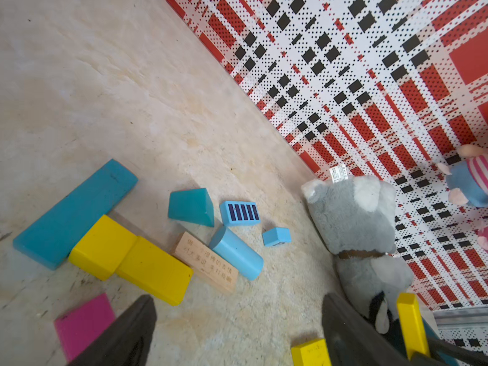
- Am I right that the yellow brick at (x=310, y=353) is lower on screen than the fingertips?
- Yes.
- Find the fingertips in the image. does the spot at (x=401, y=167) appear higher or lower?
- The spot at (x=401, y=167) is higher in the image.
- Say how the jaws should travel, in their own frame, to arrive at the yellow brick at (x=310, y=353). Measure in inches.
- Go 3.4 inches right, 7.6 inches down and 3.0 inches forward.
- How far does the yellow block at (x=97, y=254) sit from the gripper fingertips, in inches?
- Distance is 4.3 inches.
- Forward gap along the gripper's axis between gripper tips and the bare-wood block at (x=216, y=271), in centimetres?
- Looks like 9.3 centimetres.
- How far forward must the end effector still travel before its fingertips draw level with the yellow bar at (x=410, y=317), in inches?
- 2.8 inches or so.
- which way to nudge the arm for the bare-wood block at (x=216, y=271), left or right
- Looks like left.
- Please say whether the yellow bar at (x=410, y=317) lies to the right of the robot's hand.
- yes
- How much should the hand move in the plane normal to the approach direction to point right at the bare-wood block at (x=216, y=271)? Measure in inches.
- It's 0.8 inches left and 3.3 inches down.
